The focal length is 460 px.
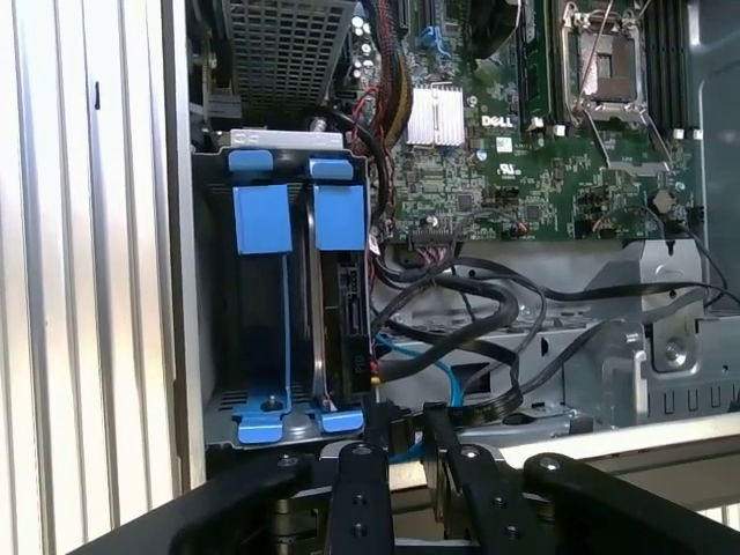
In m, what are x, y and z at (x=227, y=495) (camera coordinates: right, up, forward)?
(-0.030, -0.045, 0.097)

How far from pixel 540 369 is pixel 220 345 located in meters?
0.191

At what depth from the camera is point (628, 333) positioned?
0.712 feet

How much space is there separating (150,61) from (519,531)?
1.173 feet

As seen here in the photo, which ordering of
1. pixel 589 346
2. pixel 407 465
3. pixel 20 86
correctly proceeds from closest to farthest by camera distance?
pixel 407 465 → pixel 589 346 → pixel 20 86

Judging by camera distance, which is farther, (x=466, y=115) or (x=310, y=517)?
(x=466, y=115)

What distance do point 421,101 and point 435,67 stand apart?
3.2cm

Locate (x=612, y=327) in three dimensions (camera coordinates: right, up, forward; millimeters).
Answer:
(123, -22, 230)

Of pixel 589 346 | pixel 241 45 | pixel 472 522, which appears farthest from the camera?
pixel 589 346

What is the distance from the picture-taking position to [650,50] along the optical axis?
38.1cm

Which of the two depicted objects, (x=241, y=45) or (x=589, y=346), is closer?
(x=241, y=45)

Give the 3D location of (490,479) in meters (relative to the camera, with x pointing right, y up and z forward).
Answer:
(0.027, -0.044, 0.103)

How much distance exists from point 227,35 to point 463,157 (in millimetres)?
198

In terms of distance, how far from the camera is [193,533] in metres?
0.085

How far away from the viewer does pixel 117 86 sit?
0.311m

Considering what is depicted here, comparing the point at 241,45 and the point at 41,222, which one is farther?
the point at 41,222

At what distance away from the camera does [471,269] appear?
35.5cm

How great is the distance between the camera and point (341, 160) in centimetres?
18.7

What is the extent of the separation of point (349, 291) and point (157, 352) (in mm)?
188

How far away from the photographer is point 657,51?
384 mm

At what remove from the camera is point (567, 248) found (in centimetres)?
37.8

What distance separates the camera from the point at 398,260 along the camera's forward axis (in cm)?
33.5

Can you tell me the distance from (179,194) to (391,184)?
18.6 cm
